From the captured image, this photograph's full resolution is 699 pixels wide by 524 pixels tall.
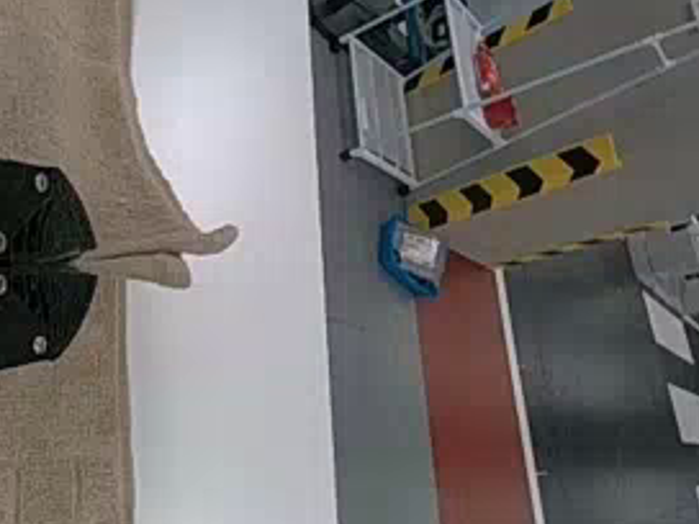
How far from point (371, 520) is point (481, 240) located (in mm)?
1339

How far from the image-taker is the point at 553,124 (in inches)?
81.81

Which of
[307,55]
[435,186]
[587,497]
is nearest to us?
[307,55]

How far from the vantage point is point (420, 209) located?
2.36 meters

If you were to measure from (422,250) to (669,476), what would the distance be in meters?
3.86

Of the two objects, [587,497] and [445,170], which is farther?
[587,497]

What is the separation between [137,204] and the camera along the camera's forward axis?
29.9 cm

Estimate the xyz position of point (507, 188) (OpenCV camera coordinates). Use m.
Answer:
(0.582, -0.275, 2.172)

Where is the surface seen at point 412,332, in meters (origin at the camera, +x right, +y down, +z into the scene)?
(0.234, 0.272, 2.195)

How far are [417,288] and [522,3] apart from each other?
1.22 meters

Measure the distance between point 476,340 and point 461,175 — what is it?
79.5 cm

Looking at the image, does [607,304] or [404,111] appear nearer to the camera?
[404,111]

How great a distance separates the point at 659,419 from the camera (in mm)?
5013

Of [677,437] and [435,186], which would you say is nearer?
[435,186]

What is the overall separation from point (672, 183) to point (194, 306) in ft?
7.36

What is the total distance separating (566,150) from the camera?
203.4cm

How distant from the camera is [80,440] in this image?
260 mm

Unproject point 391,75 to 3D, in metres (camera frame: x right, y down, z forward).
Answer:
(0.176, -0.809, 2.454)

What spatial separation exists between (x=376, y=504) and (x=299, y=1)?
1562mm

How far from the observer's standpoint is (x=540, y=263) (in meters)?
3.69

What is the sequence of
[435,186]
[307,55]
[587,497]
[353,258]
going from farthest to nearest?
[587,497] → [435,186] → [353,258] → [307,55]

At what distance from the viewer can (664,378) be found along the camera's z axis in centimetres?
556.7

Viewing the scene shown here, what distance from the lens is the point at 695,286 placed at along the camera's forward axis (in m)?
7.20
